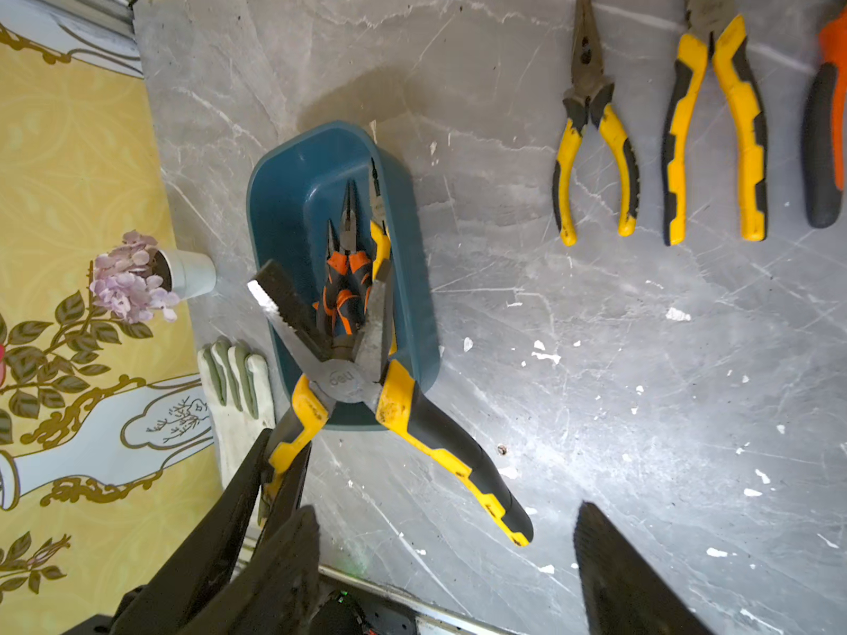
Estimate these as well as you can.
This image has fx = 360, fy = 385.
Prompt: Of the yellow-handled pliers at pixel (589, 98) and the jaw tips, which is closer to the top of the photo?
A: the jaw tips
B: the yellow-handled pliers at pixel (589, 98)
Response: B

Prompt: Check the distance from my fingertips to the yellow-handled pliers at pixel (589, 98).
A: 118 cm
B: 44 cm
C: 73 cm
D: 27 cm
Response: D

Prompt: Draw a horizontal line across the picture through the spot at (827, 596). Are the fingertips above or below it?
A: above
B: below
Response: A

